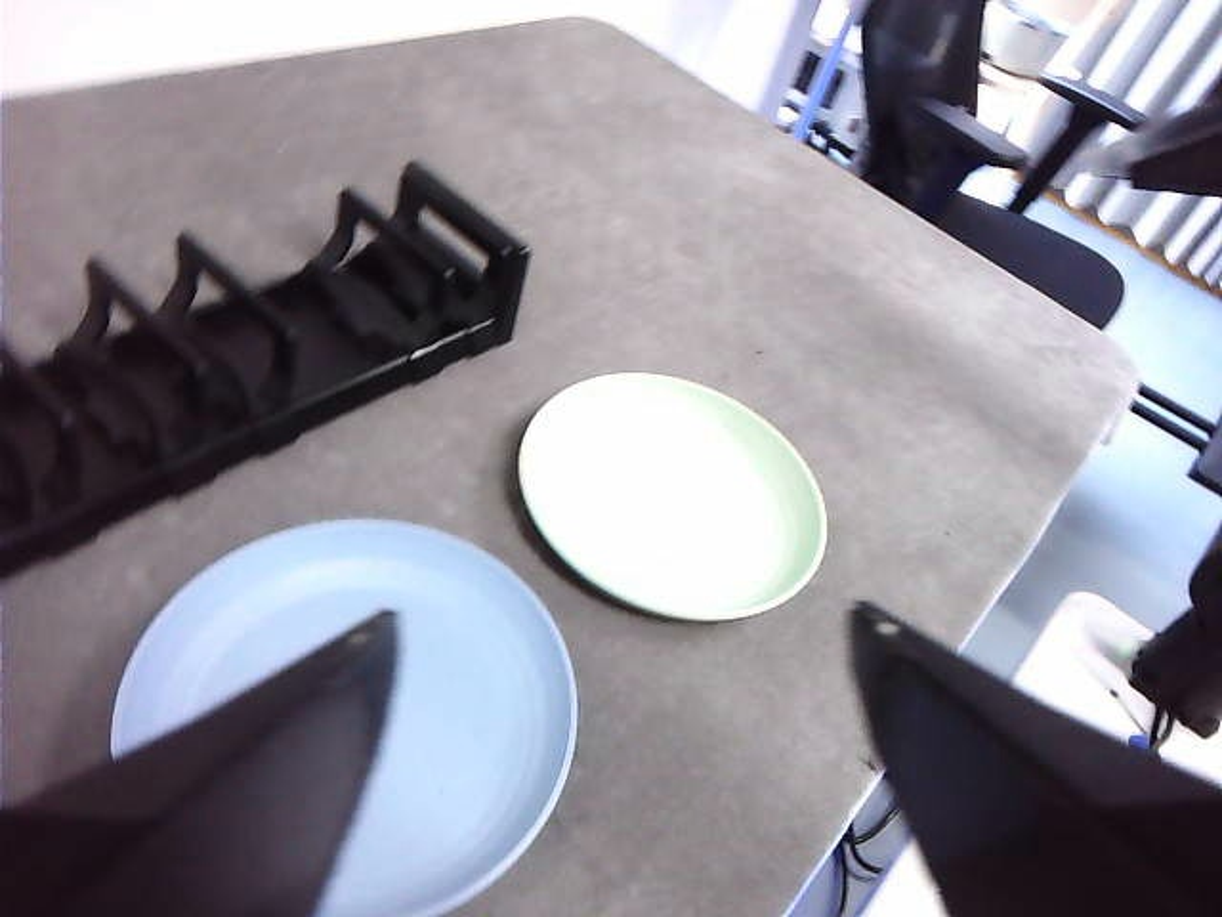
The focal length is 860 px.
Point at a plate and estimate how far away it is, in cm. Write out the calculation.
Position in the image: (659, 486)
Endpoints: (530, 426), (815, 568)
Size in the image = sqrt((815 - 530)**2 + (568 - 426)**2) = 318 px
True size ~ 20.1 cm
Distance from the camera = focal length * true size / size in the image = 860 * 20.1 / 318 = 54.4 cm
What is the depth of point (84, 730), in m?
0.380
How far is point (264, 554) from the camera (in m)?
0.434
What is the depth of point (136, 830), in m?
0.072
